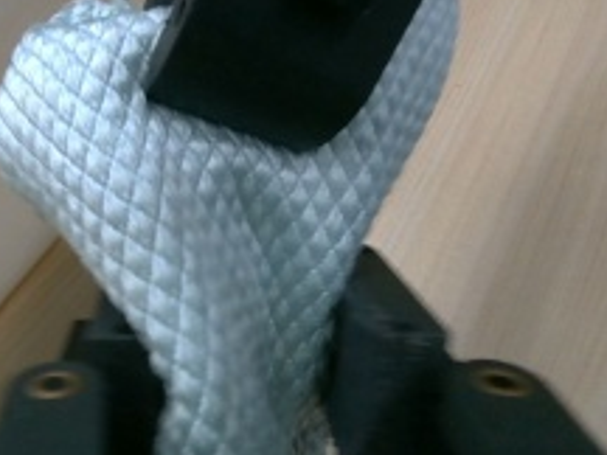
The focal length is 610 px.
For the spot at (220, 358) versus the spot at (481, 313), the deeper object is the spot at (481, 313).
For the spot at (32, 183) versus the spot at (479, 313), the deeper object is the spot at (479, 313).
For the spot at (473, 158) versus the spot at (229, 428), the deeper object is the spot at (473, 158).
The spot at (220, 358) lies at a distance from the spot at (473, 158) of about 18.2 cm.
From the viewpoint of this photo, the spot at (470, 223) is 21.3 cm away.
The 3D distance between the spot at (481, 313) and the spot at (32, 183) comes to 15.3 cm.
